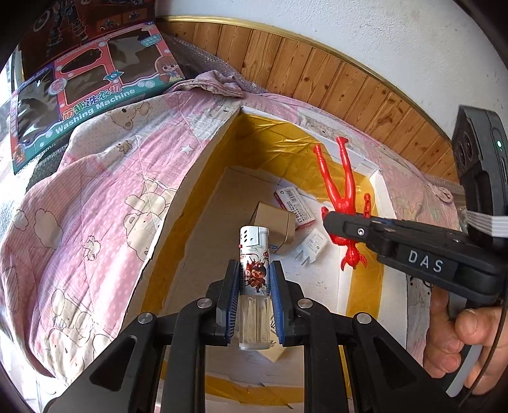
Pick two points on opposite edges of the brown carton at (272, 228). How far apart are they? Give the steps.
Real size ~ 5.6 cm
Edge pixels: (250, 221), (294, 236)
Size in the image = sqrt((294 - 250)**2 + (236 - 221)**2) = 46 px
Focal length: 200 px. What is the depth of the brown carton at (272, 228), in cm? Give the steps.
Distance = focal length * real size / size in the image = 200 * 5.6 / 46 = 24.3 cm
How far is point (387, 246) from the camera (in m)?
0.085
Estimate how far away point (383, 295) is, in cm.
16.5
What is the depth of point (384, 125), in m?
0.510
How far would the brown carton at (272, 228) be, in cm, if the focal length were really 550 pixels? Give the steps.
Distance = focal length * real size / size in the image = 550 * 5.6 / 46 = 67.0 cm
